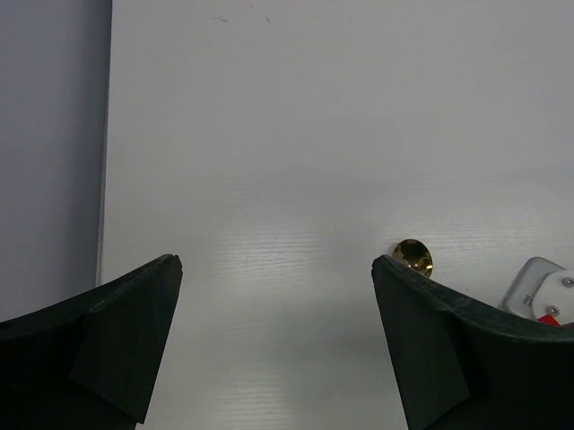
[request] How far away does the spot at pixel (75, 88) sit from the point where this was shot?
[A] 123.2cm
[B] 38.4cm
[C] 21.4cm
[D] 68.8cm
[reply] [B] 38.4cm
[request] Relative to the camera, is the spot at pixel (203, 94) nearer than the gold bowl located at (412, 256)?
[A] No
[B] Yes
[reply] [A] No
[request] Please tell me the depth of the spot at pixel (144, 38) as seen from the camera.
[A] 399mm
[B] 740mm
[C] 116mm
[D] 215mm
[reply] [A] 399mm
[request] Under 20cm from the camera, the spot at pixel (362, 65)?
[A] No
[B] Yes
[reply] [A] No
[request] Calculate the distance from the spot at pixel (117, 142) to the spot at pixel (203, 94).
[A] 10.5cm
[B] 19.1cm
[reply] [A] 10.5cm
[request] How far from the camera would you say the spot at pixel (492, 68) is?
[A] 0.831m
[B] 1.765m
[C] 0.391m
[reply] [C] 0.391m
